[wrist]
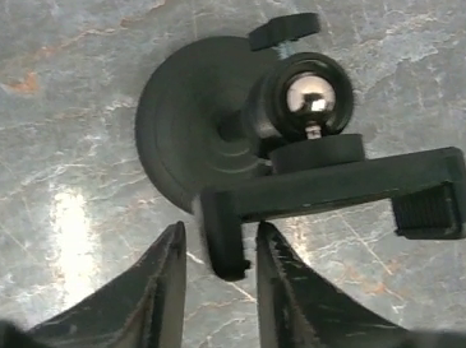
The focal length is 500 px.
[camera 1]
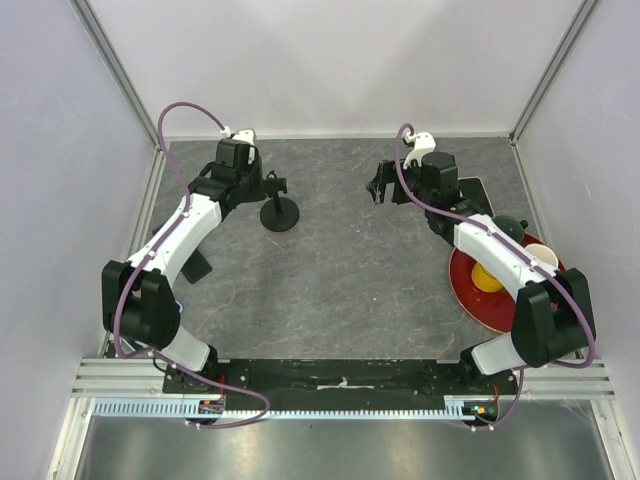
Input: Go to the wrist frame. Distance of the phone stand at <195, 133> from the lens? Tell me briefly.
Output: About 29.2 cm from the camera.
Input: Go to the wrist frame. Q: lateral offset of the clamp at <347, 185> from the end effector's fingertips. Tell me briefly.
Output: Just about 3.2 cm right.
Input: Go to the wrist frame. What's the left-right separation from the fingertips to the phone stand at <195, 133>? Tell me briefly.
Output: Should be 1.6 cm left.
